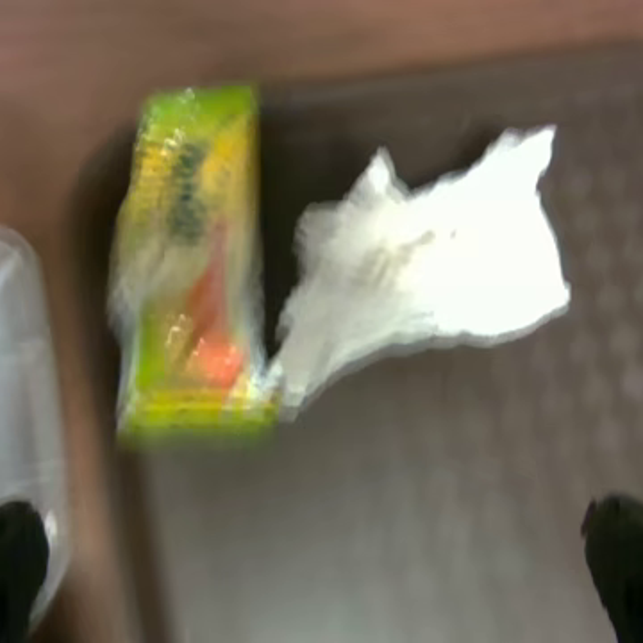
[request] After a horizontal flip (left swapped with right), which half of the image would the white tissue be in, left or right?
[reply] left
[request] Hit the white tissue sideways toward the farthest side edge of the frame. Which way is that, right or left?
[reply] left
